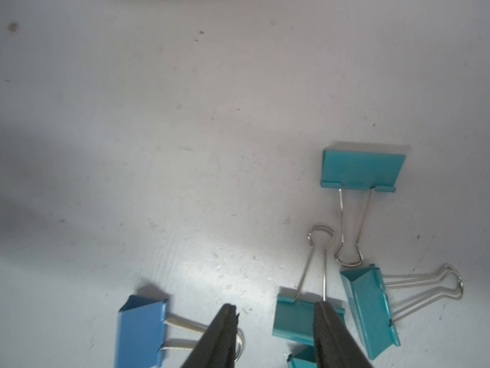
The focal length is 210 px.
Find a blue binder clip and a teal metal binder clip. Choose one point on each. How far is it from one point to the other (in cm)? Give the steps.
Blue binder clip: pixel (362, 166), depth ≈ 13.9 cm
Teal metal binder clip: pixel (375, 317), depth ≈ 14.1 cm
Offset across the image ≈ 9.7 cm
Depth offset = 14.1 - 13.9 = 0.2 cm
Distance = √(offset across the image² + depth offset²) = √(9.7² + 0.2²) = 9.7 cm
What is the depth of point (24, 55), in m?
0.176
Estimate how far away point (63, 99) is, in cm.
17.3
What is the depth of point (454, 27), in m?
0.142
